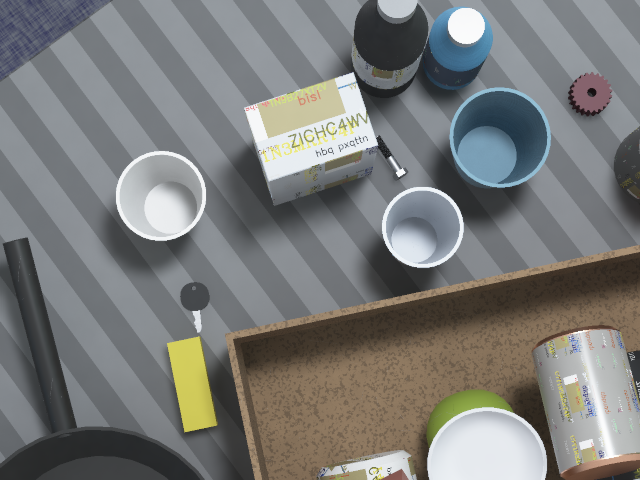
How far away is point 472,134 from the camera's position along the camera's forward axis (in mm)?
1323

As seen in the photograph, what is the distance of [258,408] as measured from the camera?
129.9 centimetres

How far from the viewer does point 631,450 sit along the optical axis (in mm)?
1133

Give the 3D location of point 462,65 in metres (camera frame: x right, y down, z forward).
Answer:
(0.120, -0.146, 1.237)

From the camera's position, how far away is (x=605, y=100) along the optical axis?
1.311 m

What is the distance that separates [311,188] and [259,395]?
0.618 feet

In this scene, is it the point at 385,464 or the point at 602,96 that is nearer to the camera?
the point at 385,464

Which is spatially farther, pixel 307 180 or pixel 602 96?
pixel 602 96

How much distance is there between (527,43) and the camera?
133.5 centimetres

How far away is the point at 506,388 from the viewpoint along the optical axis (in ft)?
4.269

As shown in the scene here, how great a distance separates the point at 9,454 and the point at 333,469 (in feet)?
0.963

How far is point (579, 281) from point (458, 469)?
0.212 metres

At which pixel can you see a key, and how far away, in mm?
(195,300), 1308 mm

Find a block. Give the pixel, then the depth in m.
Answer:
(192, 384), 1.287 m

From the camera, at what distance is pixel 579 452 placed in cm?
113.9

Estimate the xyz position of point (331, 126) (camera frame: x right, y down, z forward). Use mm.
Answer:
(9, -90, 1166)

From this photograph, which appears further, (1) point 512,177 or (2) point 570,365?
(1) point 512,177

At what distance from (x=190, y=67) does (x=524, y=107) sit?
0.305m

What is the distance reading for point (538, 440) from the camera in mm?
1195
